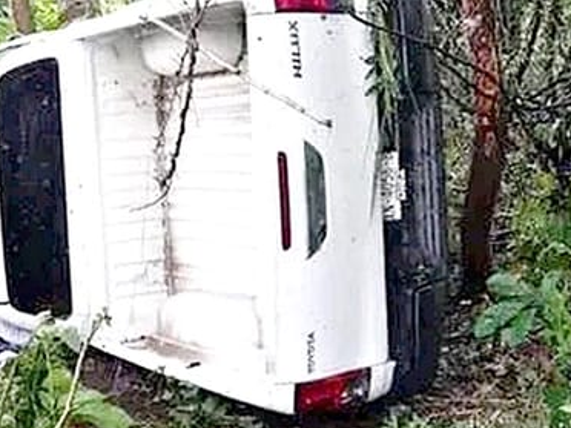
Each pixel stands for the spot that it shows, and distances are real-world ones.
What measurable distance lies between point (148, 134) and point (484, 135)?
1290mm

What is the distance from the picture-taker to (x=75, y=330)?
3.73 meters

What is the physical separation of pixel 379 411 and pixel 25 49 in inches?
80.5

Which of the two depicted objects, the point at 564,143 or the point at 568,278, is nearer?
the point at 568,278

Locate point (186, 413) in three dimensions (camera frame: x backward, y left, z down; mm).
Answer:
(-3799, 333, 671)

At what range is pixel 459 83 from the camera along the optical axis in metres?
4.36

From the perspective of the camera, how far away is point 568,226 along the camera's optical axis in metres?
3.91

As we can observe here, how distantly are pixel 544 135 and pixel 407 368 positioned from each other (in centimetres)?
133

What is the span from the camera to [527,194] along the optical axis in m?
4.69

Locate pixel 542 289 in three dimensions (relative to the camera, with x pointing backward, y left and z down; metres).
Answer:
(-2.98, -0.68, 0.20)

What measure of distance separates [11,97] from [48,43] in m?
0.26

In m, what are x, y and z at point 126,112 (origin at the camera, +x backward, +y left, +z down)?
(-4.32, 0.61, -0.39)

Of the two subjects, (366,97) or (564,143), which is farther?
(564,143)

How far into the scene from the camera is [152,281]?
438 cm

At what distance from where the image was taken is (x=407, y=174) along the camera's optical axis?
3.51 meters

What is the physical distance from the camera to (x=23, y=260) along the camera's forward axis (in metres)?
4.40

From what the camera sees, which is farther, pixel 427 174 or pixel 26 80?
pixel 26 80

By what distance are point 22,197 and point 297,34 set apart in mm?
1609

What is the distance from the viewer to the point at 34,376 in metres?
3.19

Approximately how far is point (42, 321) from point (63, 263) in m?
0.39

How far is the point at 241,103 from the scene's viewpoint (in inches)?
162
